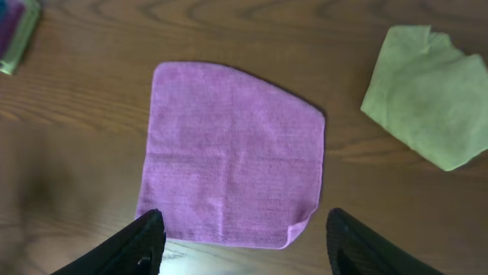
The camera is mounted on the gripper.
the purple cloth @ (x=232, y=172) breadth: 29.1cm
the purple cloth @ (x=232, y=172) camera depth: 39.8cm
